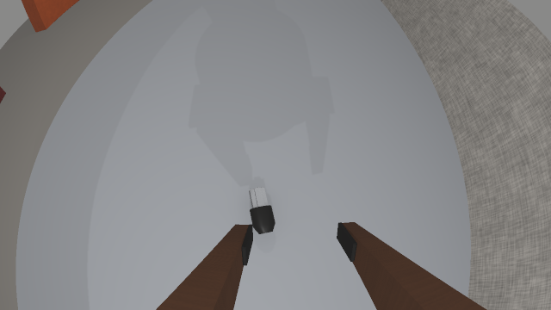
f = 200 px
Q: the depth at the plug located at (261, 211)? In mm, please. Digits only.
A: 143
Q: is the spot at (112, 131) nearer to camera compared to the spot at (349, 111)
(yes/no)
A: Yes.
Q: Which has more distance from the camera: the spot at (123, 177) or the spot at (160, 4)?
A: spot at (160, 4)
Q: Which one is more in the foreground, the spot at (158, 257) or the spot at (409, 186)?
A: spot at (158, 257)
Q: Along the viewing direction, how far away is the spot at (267, 83)? In mm, please. Digits only.
A: 212
Q: Please estimate how far the spot at (267, 83) lies from the plug located at (261, 211). In mm, please. Digits only.
A: 138
Q: What's the distance between the spot at (160, 4) and the spot at (349, 111)? In mm, please. Digits only.
A: 364
